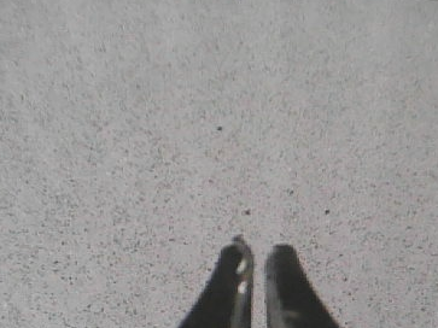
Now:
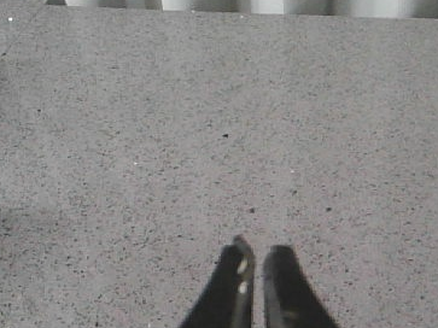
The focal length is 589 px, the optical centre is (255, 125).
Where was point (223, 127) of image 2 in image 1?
[217, 118]
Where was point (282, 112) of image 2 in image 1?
[279, 103]
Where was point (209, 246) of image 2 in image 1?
[203, 252]
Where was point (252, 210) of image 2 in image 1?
[248, 212]
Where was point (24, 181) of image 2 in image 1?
[8, 177]
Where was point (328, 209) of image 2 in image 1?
[327, 211]
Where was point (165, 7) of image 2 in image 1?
out of view
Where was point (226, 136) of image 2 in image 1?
[220, 129]
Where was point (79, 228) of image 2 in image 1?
[66, 230]
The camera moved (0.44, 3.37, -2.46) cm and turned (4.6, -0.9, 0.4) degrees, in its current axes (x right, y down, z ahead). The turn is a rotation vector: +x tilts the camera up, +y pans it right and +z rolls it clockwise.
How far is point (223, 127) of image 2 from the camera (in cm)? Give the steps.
In image 1: (217, 118)
Lens distortion: small
With the camera's turn undone = (217, 118) rotated by (-4.6, 0.9, -0.4) degrees = (226, 166)
Shift in y = 166 - 127 = 39 px
Pixels from centre = 166 - 125 = 41 px
Depth = (focal length × move down - pixels from centre × move ahead) / shift = (589 × 3.37 - 41 × (-2.46)) / 39 = (1984.93 - (-100.86)) / 39 = 2085.79 / 39 = 53.5 cm
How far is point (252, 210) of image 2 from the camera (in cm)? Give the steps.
In image 1: (248, 212)
Lens distortion: small
With the camera's turn undone = (248, 212) rotated by (-4.6, 0.9, -0.4) degrees = (258, 261)
Shift in y = 261 - 210 = 51 px
Pixels from centre = 261 - 125 = 136 px
Depth = (focal length × move down - pixels from centre × move ahead) / shift = (589 × 3.37 - 136 × (-2.46)) / 51 = (1984.93 - (-334.56)) / 51 = 2319.49 / 51 = 45.5 cm
